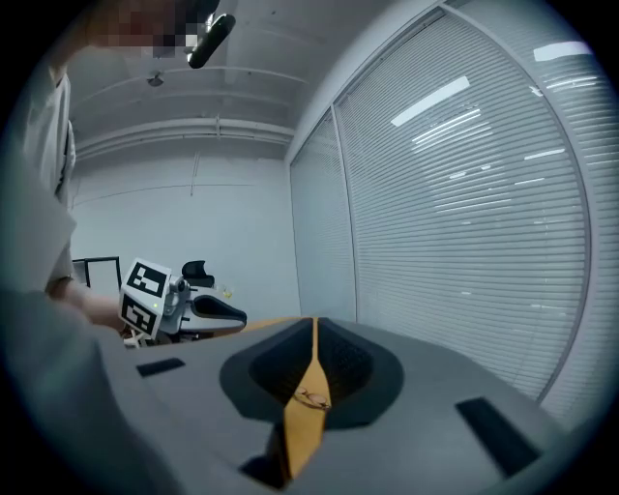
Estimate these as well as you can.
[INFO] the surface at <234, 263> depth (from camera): 1739 millimetres
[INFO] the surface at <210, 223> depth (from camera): 1661 millimetres
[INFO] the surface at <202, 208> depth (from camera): 1632 millimetres
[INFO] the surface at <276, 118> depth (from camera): 1925 millimetres
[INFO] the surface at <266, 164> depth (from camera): 2004 millimetres
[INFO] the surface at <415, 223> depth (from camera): 572 millimetres
